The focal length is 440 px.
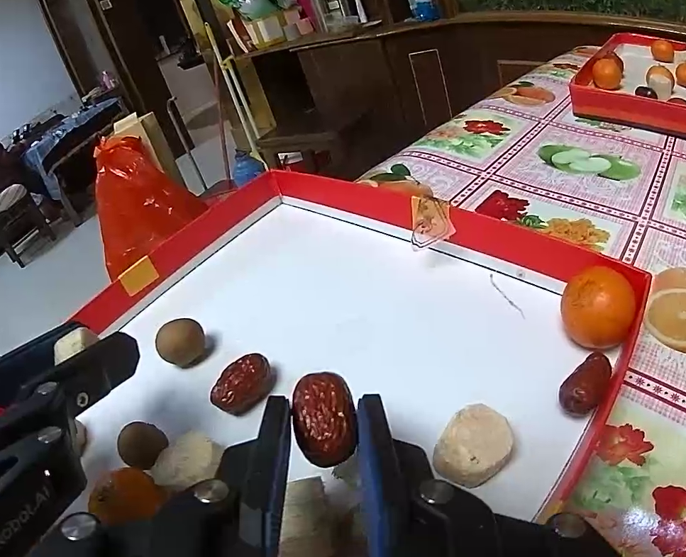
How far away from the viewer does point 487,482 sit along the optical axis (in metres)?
0.134

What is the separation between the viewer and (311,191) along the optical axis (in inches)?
11.85

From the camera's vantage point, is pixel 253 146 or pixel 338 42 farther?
pixel 253 146

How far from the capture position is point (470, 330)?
0.191 m

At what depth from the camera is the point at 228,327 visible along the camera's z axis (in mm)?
231

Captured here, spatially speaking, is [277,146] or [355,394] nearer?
[355,394]

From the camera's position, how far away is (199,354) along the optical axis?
0.703 feet

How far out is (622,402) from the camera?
148 millimetres

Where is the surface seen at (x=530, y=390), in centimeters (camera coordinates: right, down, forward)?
(7.5, 4.4, 15.9)

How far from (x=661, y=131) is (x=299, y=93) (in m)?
1.972

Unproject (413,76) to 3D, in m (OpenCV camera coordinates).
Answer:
(0.244, -0.690, 1.364)

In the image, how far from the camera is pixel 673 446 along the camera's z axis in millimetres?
125

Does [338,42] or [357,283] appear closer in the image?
[357,283]

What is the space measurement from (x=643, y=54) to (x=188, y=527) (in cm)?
70.3

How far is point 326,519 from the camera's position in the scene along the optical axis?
11.6cm

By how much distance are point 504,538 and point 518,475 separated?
75mm

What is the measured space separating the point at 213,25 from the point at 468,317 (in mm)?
2093
